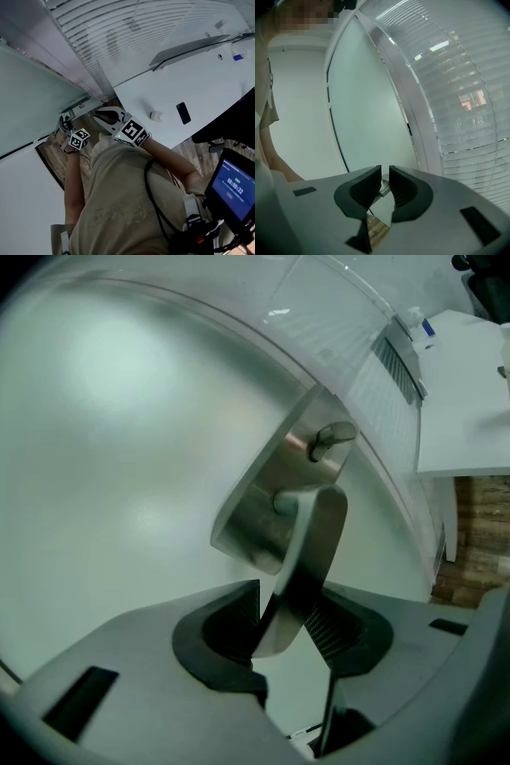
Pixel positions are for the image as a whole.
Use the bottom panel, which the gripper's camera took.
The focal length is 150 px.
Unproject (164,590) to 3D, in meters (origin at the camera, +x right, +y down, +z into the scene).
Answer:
(-0.094, 0.081, 0.134)

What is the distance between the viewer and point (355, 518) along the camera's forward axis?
196mm

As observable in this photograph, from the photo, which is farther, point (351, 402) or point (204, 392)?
point (351, 402)

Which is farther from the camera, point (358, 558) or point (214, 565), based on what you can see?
point (358, 558)

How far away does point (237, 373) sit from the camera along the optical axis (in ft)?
0.462

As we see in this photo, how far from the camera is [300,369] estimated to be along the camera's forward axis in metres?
0.139

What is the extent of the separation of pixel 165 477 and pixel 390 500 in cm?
34.0

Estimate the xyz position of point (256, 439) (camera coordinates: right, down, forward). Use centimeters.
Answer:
(0.0, -7.6, 15.2)

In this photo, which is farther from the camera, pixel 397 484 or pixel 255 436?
pixel 397 484

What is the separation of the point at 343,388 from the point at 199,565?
312 mm

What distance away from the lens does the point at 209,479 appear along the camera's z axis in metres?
0.142

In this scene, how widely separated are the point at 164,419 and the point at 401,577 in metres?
0.577

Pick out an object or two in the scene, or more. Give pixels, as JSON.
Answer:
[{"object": "steel lock plate", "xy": [270, 494]}]

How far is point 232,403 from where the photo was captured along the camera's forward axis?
14.3 cm

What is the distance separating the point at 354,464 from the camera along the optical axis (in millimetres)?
182

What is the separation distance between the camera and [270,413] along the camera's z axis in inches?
6.06

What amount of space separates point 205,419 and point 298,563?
0.153 meters

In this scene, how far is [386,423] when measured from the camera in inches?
7.98
